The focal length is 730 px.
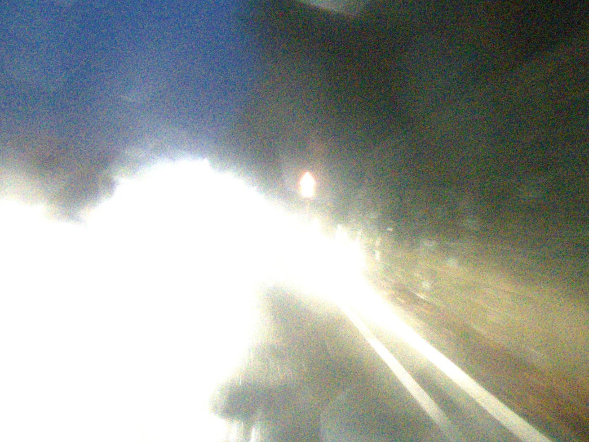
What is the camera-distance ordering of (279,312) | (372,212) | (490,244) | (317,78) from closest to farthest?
(490,244), (279,312), (372,212), (317,78)

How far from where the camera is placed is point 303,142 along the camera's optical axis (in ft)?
146

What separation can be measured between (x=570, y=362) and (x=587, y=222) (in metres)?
1.11

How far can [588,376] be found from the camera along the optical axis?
557 centimetres

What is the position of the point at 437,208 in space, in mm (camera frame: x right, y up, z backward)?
(2190, 187, -11157)

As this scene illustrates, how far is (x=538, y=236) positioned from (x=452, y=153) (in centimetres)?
364

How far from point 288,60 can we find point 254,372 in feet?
83.2

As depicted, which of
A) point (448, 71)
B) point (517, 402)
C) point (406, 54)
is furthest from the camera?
point (406, 54)

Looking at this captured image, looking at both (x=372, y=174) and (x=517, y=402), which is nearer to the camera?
(x=517, y=402)

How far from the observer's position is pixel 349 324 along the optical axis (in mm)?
9498

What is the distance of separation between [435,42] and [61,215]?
12.4 m

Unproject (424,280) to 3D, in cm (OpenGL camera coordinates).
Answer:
(206, -89, -1155)

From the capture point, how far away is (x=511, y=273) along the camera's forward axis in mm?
7741

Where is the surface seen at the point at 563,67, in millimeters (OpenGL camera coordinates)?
(2581, 1400, -7003)

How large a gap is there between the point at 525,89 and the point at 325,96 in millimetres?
34566

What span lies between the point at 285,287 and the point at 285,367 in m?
6.94

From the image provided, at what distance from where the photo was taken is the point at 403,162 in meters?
14.2

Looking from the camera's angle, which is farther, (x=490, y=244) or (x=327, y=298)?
(x=327, y=298)

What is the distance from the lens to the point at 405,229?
13.3m

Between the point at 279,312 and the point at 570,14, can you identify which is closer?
the point at 279,312

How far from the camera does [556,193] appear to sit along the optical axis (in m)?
6.79

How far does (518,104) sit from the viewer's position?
8091mm

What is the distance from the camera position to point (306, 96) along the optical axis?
4423 cm
